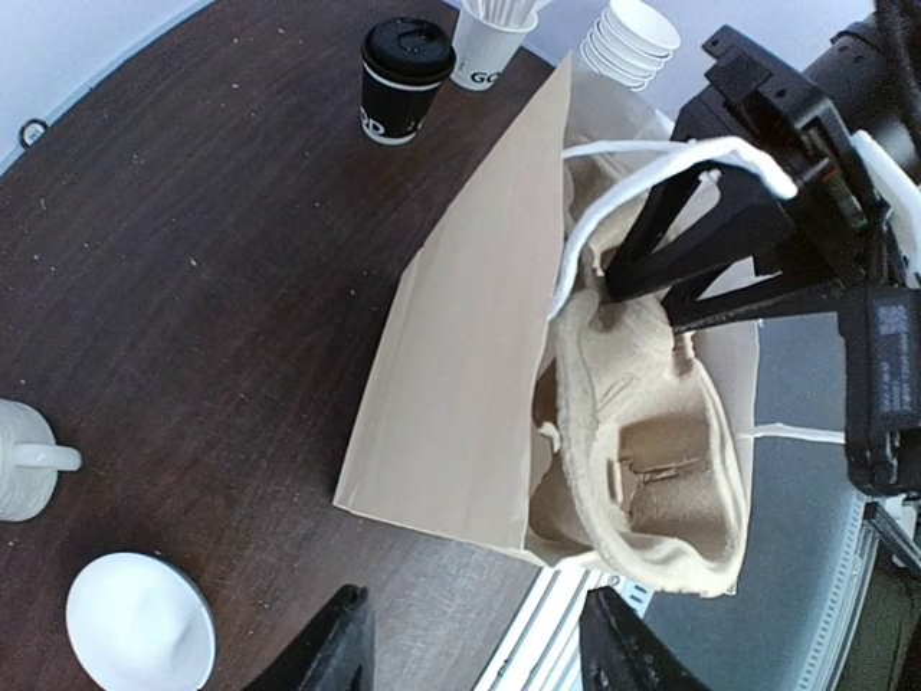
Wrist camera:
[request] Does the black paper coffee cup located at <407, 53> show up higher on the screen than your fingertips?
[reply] Yes.
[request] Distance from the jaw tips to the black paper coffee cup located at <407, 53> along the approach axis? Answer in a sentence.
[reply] Along the tool axis, the black paper coffee cup located at <407, 53> sits beyond the tool tip by 37.6 centimeters.
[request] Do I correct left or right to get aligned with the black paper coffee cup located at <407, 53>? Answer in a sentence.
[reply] To line up with the black paper coffee cup located at <407, 53>, the gripper must shift left.
